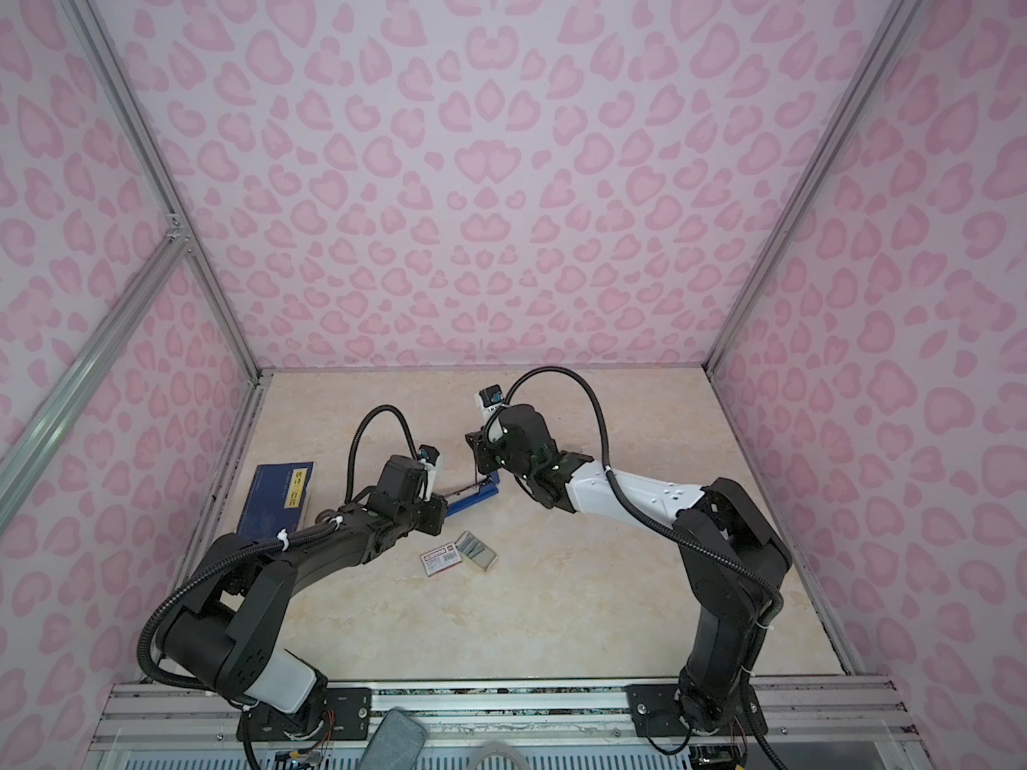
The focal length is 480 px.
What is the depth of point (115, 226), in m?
0.79
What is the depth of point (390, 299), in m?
1.11
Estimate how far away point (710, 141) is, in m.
0.86
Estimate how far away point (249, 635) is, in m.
0.44
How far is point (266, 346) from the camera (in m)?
1.20
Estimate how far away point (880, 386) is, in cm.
80.8
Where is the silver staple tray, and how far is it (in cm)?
(468, 543), 92.7 cm
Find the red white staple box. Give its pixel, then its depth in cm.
(436, 561), 89.9 cm
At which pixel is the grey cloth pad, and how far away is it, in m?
(397, 731), 0.705 m
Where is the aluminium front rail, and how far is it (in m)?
(863, 710), 0.769 m
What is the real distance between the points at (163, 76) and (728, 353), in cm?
129.6
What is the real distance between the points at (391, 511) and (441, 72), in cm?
70.9
